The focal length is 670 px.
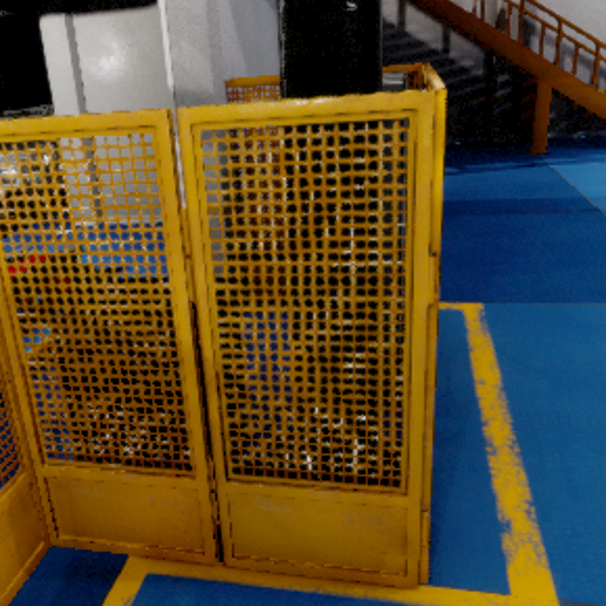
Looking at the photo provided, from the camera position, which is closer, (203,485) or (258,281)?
(203,485)

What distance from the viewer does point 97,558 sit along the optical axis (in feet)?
11.2

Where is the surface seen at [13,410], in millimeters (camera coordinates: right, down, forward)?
(-1459, 546, 3179)

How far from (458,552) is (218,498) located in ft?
4.15

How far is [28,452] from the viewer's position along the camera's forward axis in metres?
3.28

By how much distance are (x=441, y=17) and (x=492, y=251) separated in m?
9.80

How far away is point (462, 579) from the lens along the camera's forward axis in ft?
10.8

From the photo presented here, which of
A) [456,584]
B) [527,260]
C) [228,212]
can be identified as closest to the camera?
[456,584]

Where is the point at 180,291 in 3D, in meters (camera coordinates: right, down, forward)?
(-0.55, -0.04, 2.87)

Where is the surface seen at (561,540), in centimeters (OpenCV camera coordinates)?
(130, 123, 355)

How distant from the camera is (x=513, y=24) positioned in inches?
661

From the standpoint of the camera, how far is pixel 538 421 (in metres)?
4.69

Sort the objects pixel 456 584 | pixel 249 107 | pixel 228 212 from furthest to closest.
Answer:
pixel 228 212 → pixel 456 584 → pixel 249 107

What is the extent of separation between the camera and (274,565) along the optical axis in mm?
3306

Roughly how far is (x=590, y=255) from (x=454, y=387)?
387 centimetres

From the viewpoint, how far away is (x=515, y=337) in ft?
19.8

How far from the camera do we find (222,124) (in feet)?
8.62

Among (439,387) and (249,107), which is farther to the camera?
(439,387)

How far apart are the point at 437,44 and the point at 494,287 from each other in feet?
38.8

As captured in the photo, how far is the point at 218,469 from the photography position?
316cm

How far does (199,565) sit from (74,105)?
9069mm

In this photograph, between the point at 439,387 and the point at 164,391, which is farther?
the point at 439,387

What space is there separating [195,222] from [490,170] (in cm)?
1210
